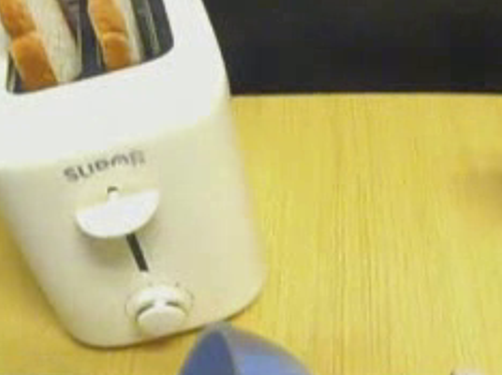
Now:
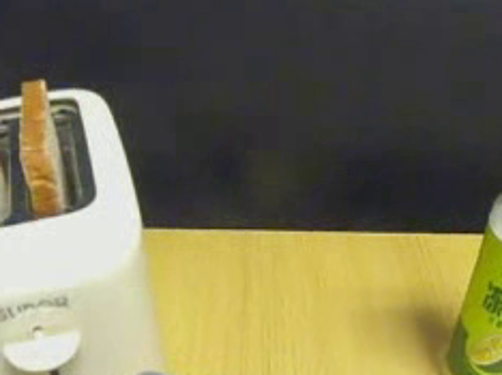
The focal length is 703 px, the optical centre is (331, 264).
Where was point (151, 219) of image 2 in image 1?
[238, 82]
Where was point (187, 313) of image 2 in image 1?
[278, 181]
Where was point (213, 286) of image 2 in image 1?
[305, 152]
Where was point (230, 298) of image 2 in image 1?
[327, 170]
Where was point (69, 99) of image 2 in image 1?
out of view
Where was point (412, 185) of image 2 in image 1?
out of view
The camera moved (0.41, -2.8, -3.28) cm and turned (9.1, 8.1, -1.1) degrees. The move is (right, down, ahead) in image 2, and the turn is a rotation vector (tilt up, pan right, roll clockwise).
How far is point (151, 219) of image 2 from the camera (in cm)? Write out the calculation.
Same point in image 1: (238, 82)
Lens distortion: too large to triangulate
Depth ~ 61.9 cm
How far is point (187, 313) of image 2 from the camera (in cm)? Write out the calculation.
Same point in image 1: (278, 181)
Lens distortion: too large to triangulate
Depth ~ 50.2 cm
